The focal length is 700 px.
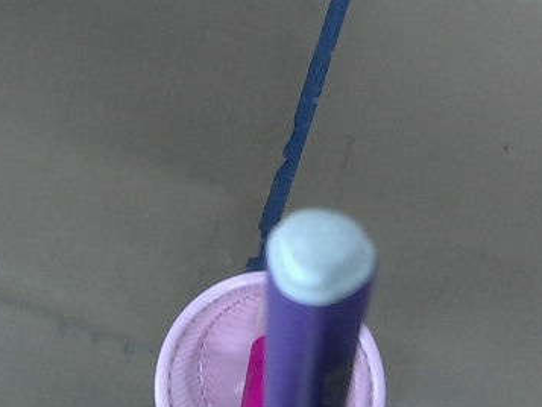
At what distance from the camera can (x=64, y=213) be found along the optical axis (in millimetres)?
383

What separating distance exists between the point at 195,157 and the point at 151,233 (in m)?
0.05

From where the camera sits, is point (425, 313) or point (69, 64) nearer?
point (425, 313)

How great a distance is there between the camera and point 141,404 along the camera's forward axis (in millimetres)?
367

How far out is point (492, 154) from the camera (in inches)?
15.04

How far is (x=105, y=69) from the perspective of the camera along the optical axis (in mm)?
395

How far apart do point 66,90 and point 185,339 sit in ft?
0.59

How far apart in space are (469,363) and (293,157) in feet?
0.47

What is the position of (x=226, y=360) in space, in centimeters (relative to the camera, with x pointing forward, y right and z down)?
(36.1, -2.3, 8.1)

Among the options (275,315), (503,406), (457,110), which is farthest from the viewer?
(457,110)

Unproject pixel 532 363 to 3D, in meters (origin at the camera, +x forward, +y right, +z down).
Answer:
(0.366, 0.135, 0.083)

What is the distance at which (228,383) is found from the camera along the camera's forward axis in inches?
14.15

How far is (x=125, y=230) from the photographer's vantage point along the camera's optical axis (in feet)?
1.25

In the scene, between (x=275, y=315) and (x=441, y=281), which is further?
(x=441, y=281)

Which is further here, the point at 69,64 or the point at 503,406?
the point at 69,64

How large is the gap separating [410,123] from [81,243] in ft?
0.63

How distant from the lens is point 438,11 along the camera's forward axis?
0.39 m

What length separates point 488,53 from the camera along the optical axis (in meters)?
0.39

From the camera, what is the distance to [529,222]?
37.6 cm

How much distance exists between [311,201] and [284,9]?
0.11 meters

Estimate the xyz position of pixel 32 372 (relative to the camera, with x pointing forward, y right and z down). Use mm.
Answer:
(371, -128, 91)

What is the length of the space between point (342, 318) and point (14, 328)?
31.5 cm

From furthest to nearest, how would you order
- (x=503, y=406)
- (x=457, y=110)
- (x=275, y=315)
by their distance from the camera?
(x=457, y=110), (x=503, y=406), (x=275, y=315)
